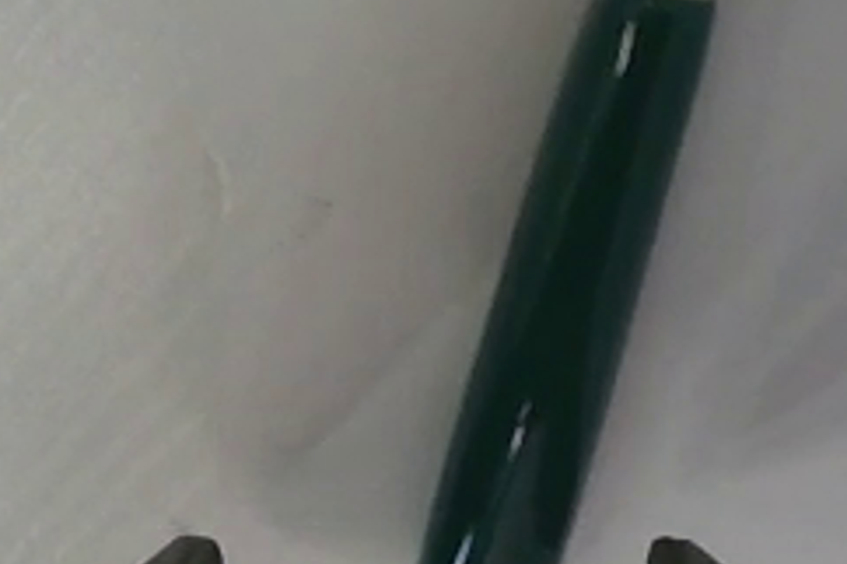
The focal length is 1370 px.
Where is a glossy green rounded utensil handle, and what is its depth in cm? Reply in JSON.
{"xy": [558, 327], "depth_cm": 13.5}
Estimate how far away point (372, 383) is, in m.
0.15
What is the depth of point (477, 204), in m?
0.14
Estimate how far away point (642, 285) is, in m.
0.14
